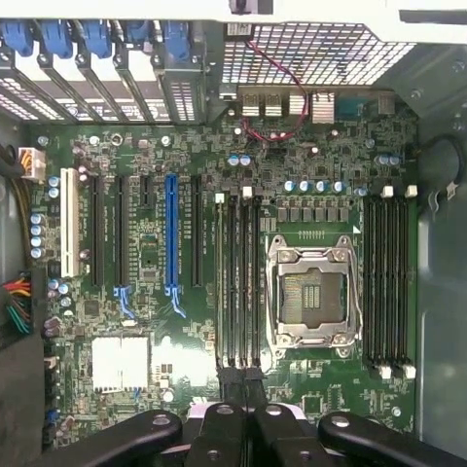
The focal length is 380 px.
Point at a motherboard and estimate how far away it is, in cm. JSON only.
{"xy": [201, 250], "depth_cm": 31.6}
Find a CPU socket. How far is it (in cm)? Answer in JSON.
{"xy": [312, 302], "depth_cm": 31.8}
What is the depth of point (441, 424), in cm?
29.4
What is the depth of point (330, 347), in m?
0.32
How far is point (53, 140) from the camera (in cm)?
31.2
